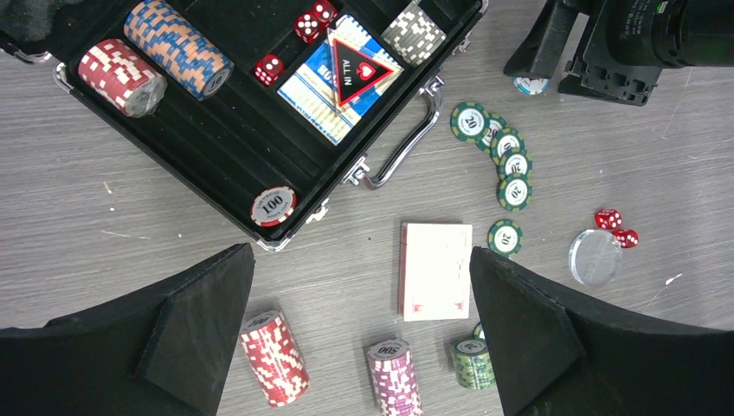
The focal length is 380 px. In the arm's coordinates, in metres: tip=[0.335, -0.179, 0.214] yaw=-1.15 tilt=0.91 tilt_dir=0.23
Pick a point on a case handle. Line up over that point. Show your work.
Case handle: pixel (355, 177)
Spot straight below the gripper: (310, 233)
Error right in the picture ≈ 0.034 m
Error up in the picture ≈ 0.048 m
Picture right, in the arm's axes = (cos(yaw), sin(yaw)) = (cos(-1.15), sin(-1.15)) = (0.408, -0.913)
Picture up, in the arm's axes = (-sin(yaw), cos(yaw)) = (0.913, 0.408)
Move = error right × picture right + error up × picture up = 0.034 × (0.408, -0.913) + 0.048 × (0.913, 0.408) = (0.058, -0.011) m
New position = tip + move = (0.335, -0.179) + (0.058, -0.011) = (0.393, -0.190) m
Distance to move = √(0.058² + (-0.011)²) = 0.059 m
Lined up before moving (within 0.02 m)? 0.059 ≥ 0.02, so no
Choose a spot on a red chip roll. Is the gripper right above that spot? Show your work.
Red chip roll: pixel (113, 69)
Spot straight below the gripper: (310, 233)
Error right in the picture ≈ -0.142 m
Error up in the picture ≈ 0.117 m
Picture right, in the arm's axes = (cos(yaw), sin(yaw)) = (cos(-1.15), sin(-1.15)) = (0.408, -0.913)
Picture up, in the arm's axes = (-sin(yaw), cos(yaw)) = (0.913, 0.408)
Move = error right × picture right + error up × picture up = -0.142 × (0.408, -0.913) + 0.117 × (0.913, 0.408) = (0.049, 0.177) m
New position = tip + move = (0.335, -0.179) + (0.049, 0.177) = (0.384, -0.002) m
Distance to move = √(0.049² + 0.177²) = 0.184 m
Lined up (within 0.02 m)? 0.184 ≥ 0.02, so no
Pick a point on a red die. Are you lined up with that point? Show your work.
Red die: pixel (268, 68)
Spot straight below the gripper: (310, 233)
Error right in the picture ≈ -0.038 m
Error up in the picture ≈ 0.134 m
Picture right, in the arm's axes = (cos(yaw), sin(yaw)) = (cos(-1.15), sin(-1.15)) = (0.408, -0.913)
Picture up, in the arm's axes = (-sin(yaw), cos(yaw)) = (0.913, 0.408)
Move = error right × picture right + error up × picture up = -0.038 × (0.408, -0.913) + 0.134 × (0.913, 0.408) = (0.107, 0.089) m
New position = tip + move = (0.335, -0.179) + (0.107, 0.089) = (0.442, -0.090) m
Distance to move = √(0.107² + 0.089²) = 0.139 m
Lined up (within 0.02 m)? 0.139 ≥ 0.02, so no
